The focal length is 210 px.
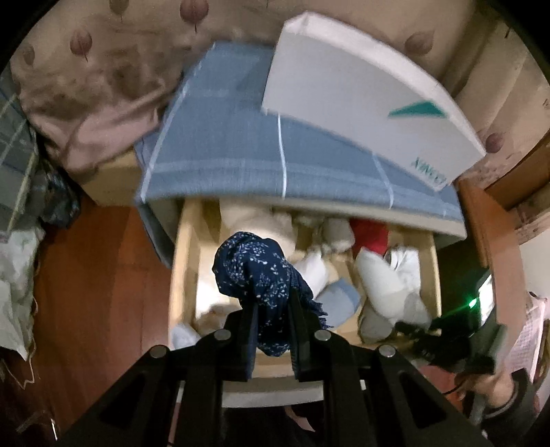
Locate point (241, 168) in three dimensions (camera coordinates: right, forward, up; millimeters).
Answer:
(-27, 179, 59)

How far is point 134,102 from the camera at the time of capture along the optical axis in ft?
1.199

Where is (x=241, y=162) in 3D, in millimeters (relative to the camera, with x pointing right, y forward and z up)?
(-27, 181, 66)

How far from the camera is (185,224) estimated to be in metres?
0.227

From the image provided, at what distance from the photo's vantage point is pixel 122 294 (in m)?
0.498

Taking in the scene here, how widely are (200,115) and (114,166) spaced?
358 millimetres

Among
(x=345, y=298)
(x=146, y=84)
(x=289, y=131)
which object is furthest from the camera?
(x=146, y=84)

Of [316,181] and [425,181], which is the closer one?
[316,181]

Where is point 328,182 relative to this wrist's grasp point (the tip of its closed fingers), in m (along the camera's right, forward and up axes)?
(0.055, 0.063, 0.086)

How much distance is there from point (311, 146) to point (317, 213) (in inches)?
5.12

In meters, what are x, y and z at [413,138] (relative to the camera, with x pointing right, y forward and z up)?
(0.164, 0.184, 0.113)

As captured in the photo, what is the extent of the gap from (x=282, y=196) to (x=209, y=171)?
68mm

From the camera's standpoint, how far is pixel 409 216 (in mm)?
224

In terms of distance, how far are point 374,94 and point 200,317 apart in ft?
1.082

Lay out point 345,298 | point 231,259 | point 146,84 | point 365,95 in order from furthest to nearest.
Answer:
1. point 146,84
2. point 345,298
3. point 365,95
4. point 231,259

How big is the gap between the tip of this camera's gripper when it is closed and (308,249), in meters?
0.206

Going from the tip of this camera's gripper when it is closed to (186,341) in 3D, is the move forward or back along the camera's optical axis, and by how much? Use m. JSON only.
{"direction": "forward", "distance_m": 0.050}

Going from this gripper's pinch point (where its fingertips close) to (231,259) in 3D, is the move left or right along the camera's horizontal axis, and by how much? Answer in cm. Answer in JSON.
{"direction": "left", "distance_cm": 2.2}

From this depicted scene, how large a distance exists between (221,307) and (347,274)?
206 mm

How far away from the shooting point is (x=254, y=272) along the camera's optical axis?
10.7 cm

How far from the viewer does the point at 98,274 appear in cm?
49.3

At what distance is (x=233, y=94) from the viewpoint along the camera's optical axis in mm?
219

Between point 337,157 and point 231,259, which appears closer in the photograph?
point 231,259

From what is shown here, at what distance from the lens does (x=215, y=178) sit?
0.554 feet

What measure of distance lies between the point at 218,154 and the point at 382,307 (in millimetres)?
310

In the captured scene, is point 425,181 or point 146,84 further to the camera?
point 146,84

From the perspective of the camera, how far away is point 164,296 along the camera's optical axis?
530mm
